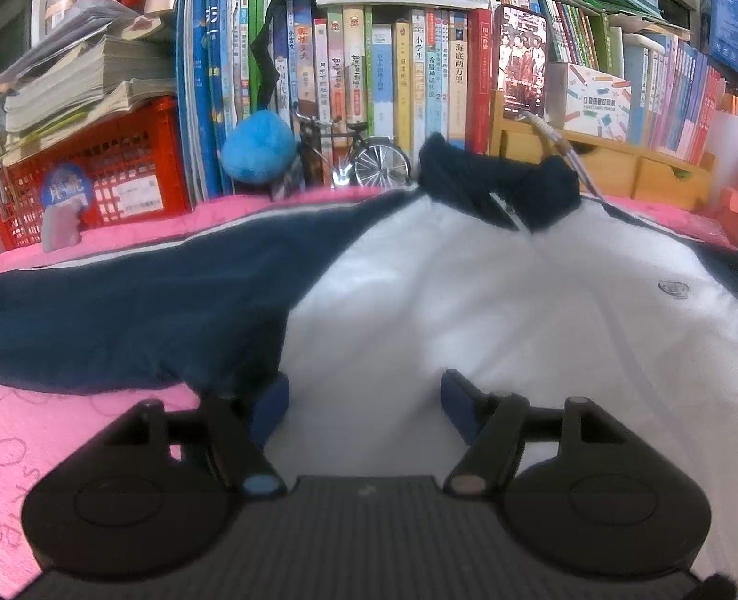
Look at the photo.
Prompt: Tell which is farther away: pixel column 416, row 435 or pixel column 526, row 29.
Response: pixel column 526, row 29

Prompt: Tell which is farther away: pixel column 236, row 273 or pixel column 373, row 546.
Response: pixel column 236, row 273

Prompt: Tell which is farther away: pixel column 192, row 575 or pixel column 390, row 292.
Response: pixel column 390, row 292

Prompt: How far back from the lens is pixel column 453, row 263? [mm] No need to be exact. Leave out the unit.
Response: 235

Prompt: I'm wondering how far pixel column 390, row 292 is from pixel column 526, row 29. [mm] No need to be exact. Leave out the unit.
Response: 412

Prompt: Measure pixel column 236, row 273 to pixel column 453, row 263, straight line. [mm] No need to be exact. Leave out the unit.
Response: 147

